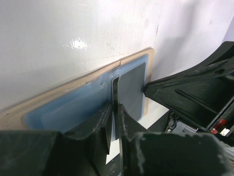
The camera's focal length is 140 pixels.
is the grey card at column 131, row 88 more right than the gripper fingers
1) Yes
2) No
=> 1
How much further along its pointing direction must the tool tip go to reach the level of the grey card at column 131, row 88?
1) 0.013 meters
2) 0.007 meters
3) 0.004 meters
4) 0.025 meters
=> 4
